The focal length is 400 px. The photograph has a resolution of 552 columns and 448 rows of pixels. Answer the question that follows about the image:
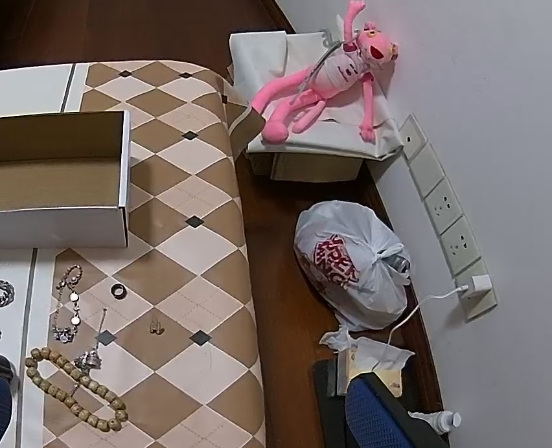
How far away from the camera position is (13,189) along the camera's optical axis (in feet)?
1.18

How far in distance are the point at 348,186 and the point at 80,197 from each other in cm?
79.8

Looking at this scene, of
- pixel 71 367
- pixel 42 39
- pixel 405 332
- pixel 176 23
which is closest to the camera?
pixel 71 367

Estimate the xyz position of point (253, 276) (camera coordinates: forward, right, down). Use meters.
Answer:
(0.879, -0.049, 0.116)

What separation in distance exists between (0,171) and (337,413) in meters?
0.73

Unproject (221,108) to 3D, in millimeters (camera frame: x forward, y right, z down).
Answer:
(503, -66, -151)

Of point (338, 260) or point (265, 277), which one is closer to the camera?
point (338, 260)

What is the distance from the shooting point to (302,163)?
2.972 ft

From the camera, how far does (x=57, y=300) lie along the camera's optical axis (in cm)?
31.7

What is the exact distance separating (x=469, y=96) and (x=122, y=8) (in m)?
1.33

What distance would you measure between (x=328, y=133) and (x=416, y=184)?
0.751 ft

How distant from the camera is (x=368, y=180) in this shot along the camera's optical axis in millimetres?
1033

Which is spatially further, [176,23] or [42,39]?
[176,23]

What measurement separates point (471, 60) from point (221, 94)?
1.581 feet

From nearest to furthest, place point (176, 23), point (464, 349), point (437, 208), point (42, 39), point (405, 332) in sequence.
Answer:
point (464, 349) < point (437, 208) < point (405, 332) < point (42, 39) < point (176, 23)

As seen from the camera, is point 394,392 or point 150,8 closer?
point 394,392

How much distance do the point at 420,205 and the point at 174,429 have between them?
2.368 ft

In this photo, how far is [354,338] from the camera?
0.84 m

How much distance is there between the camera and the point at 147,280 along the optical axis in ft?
1.16

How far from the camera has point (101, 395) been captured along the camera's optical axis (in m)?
0.28

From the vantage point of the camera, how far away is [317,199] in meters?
1.04

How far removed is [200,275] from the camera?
369 millimetres

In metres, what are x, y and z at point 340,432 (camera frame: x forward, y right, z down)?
(0.726, 0.150, 0.410)
